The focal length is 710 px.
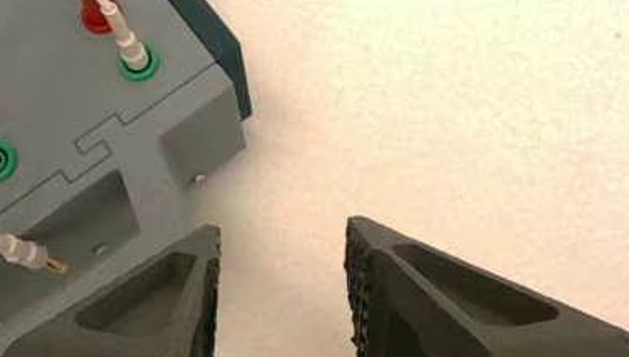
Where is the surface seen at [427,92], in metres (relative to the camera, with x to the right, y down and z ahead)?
(0.050, -0.039, 0.326)

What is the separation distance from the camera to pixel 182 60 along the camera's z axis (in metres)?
0.234

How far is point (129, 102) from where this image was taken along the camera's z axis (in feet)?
0.753

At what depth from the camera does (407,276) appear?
0.108 m

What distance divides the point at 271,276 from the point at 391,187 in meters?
0.065

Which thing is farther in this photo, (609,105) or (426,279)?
(609,105)

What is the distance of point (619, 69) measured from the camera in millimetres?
332

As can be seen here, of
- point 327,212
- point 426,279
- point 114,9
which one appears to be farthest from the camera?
point 327,212

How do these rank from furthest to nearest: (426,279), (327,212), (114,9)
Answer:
(327,212)
(114,9)
(426,279)

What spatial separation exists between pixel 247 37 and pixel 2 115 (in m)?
0.135

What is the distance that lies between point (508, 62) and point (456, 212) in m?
0.075

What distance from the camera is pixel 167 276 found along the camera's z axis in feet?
0.352

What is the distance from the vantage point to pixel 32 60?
9.12 inches

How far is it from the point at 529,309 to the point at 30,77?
0.619ft

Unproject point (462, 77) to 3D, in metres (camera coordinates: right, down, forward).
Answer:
(0.066, -0.046, 0.329)

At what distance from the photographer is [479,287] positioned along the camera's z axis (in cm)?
10.4

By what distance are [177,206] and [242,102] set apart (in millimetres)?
68

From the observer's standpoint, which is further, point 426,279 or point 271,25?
point 271,25

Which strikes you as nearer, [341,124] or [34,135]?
[34,135]

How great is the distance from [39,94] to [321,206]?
0.132 meters

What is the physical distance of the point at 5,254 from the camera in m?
0.205

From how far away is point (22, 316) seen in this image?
25.1cm

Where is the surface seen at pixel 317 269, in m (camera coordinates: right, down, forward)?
(0.000, 0.038, 0.307)
